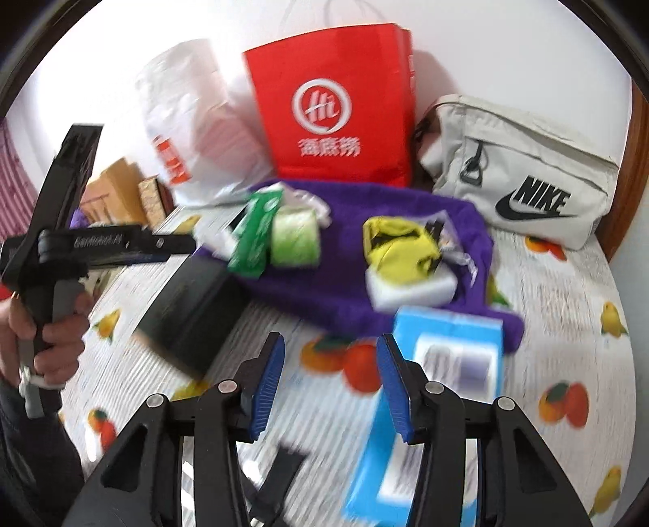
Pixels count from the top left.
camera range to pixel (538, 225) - 0.260 metres
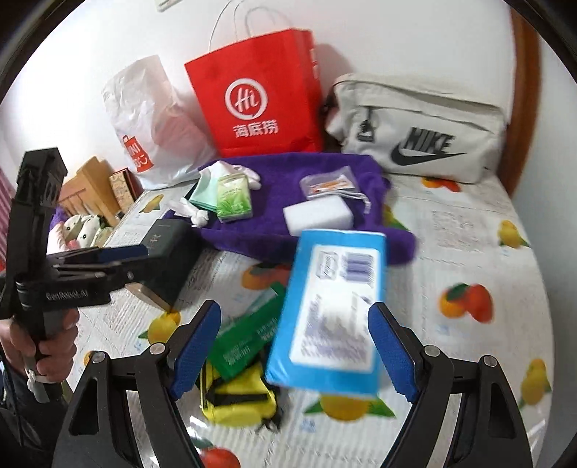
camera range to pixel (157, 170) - 0.441 metres
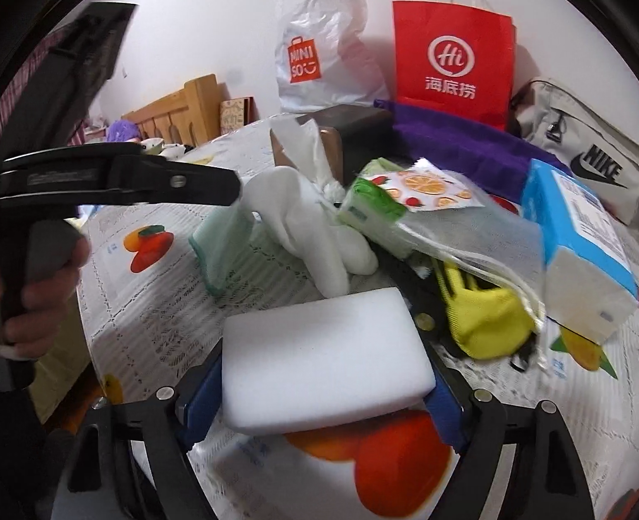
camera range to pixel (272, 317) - 0.104 metres
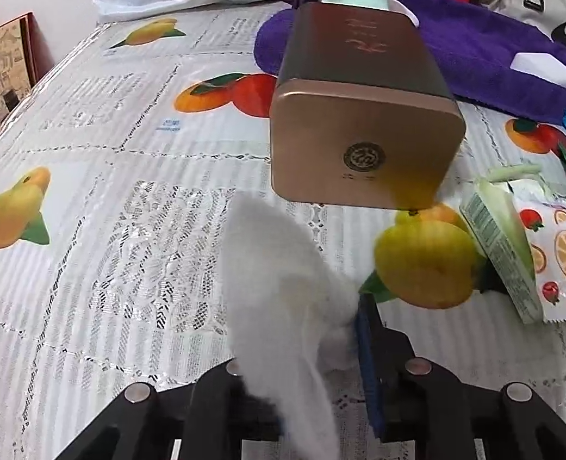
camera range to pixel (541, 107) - 0.204 metres
